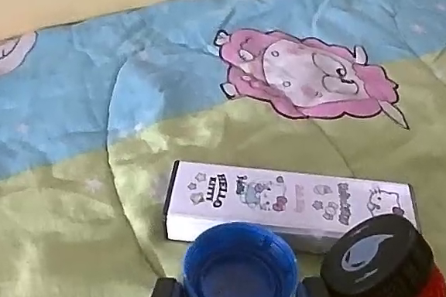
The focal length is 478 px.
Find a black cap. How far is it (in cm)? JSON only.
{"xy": [376, 267], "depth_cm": 11.2}
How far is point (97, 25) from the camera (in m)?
0.22
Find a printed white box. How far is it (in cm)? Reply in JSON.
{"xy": [291, 198], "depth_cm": 14.4}
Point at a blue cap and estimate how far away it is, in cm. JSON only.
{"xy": [241, 279], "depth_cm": 12.7}
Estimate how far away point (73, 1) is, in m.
0.22
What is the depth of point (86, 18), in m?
0.23
